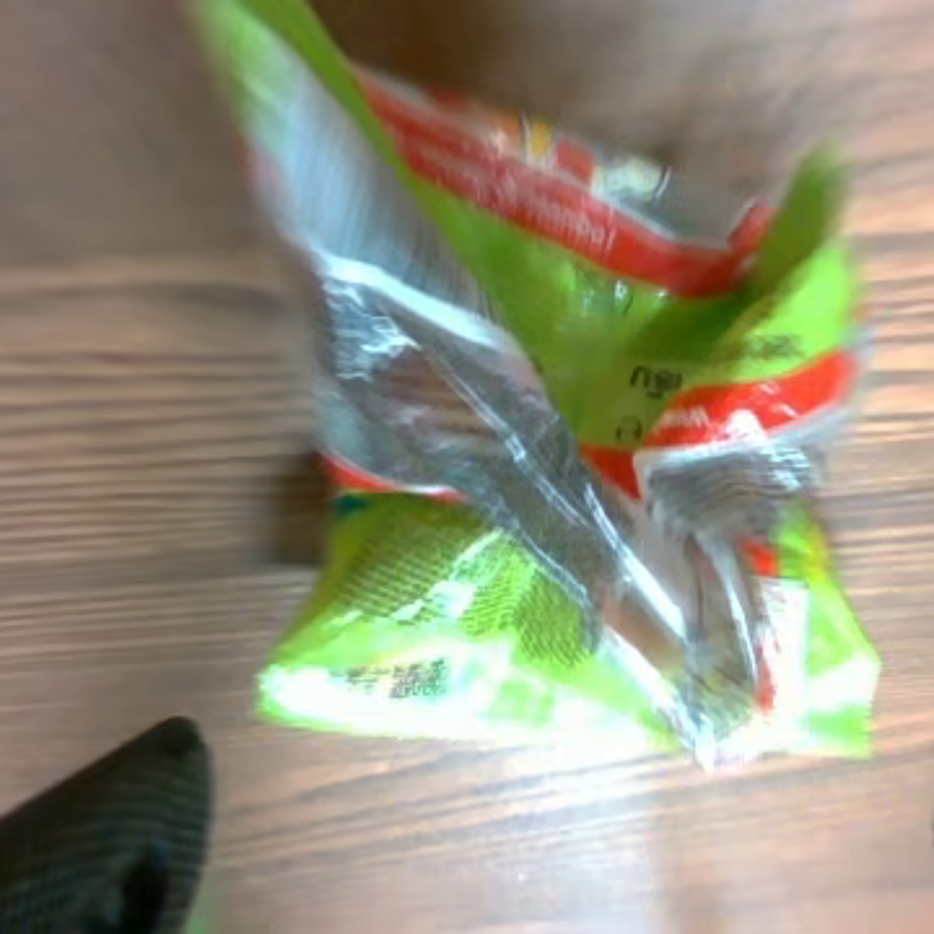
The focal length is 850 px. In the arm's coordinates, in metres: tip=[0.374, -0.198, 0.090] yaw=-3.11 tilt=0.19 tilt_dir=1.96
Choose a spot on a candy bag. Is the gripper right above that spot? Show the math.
Candy bag: at (592, 328)
Where the gripper would land: (539, 504)
Error right in the picture ≈ 0.010 m
Error up in the picture ≈ 0.018 m
Picture right, in the arm's axes = (cos(yaw), sin(yaw)) = (cos(-3.11), sin(-3.11)) = (-1.000, -0.032)
Picture up, in the arm's axes = (-sin(yaw), cos(yaw)) = (0.032, -1.000)
Move = error right · picture right + error up · picture up = 0.010 · (-1.000, -0.032) + 0.018 · (0.032, -1.000) = (-0.009, -0.018) m
New position = tip + move = (0.374, -0.198) + (-0.009, -0.018) = (0.365, -0.216) m
Distance to move = √((-0.009)² + (-0.018)²) = 0.02012 m
Lined up (within 0.02 m)? 0.02012 ≥ 0.02, so no
